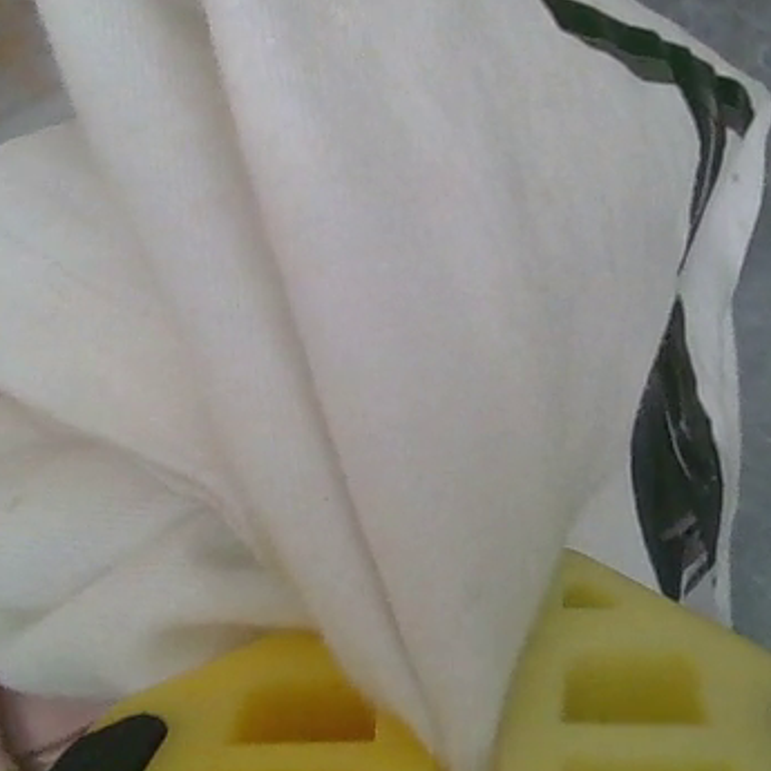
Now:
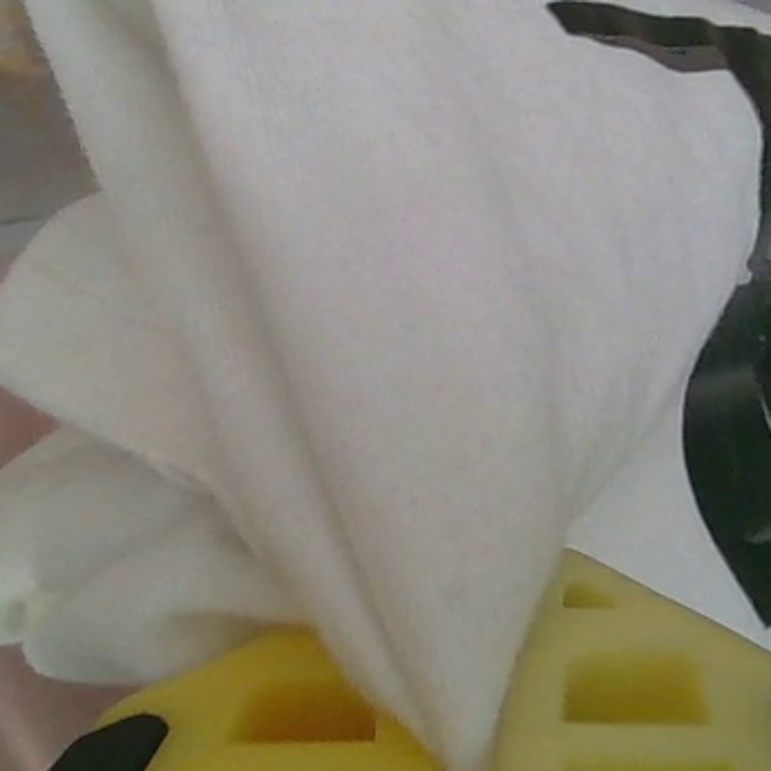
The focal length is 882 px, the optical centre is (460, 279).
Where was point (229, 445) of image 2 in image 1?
moved
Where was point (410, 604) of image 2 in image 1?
moved
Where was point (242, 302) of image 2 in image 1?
moved
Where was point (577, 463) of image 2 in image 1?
moved
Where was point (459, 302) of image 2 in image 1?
moved
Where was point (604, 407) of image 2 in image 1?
moved
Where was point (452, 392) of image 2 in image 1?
moved
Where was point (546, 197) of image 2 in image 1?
moved
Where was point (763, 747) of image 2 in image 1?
on the gripper
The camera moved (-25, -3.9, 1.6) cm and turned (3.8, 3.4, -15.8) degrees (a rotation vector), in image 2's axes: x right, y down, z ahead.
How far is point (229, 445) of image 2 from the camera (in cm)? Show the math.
In image 1: it moved, so can't triangulate
Depth ~ 7.3 cm
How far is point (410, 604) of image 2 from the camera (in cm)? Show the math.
In image 1: it moved, so can't triangulate
Depth ~ 6.8 cm
